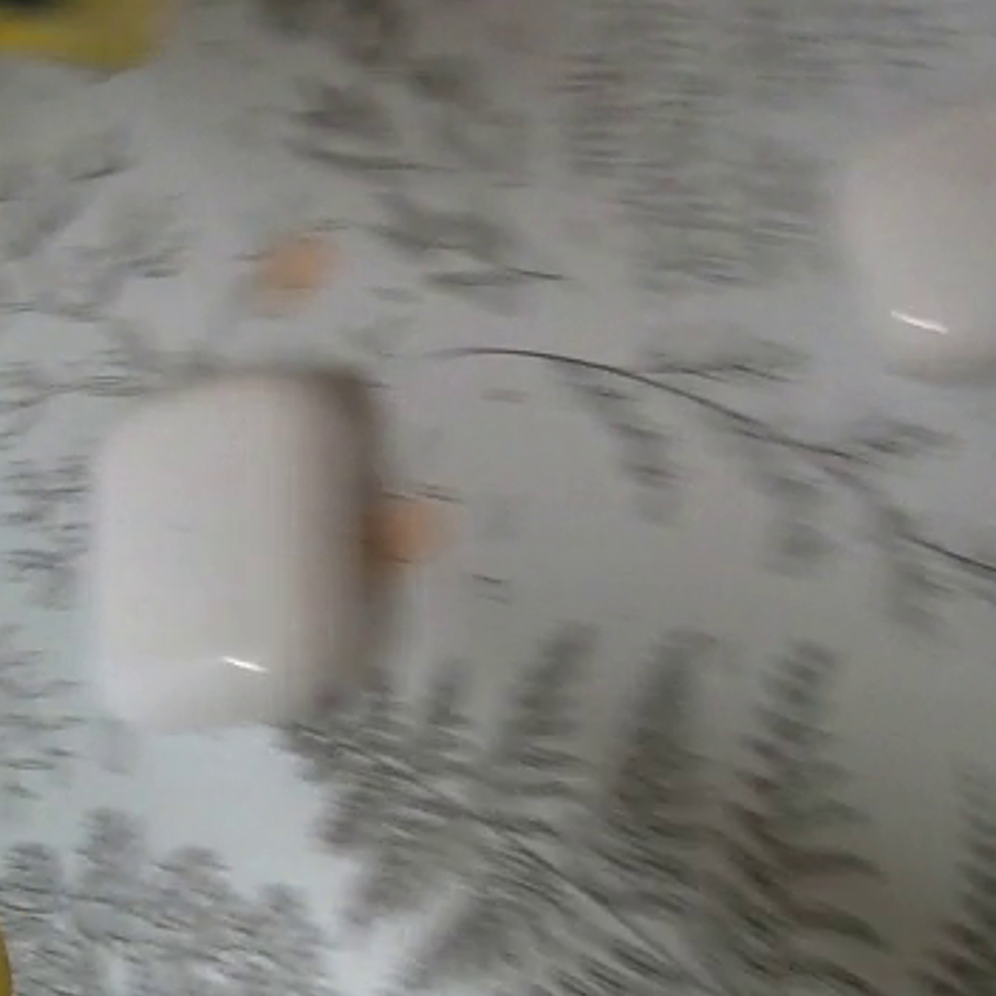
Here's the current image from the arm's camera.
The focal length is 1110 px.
Operator: How much is the width of the white charging case at x=224, y=572? Tell me briefly.
Robot: 48mm wide.
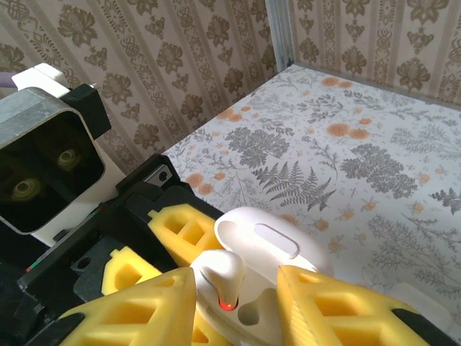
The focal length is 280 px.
Operator: How much is the width of the earbud? Tell me briefly.
Robot: 12mm wide.
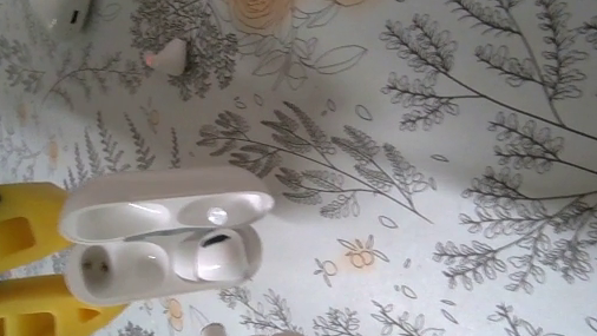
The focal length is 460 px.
Operator: How much is the width of the lid-up charging case? Tell me briefly.
Robot: 53mm wide.
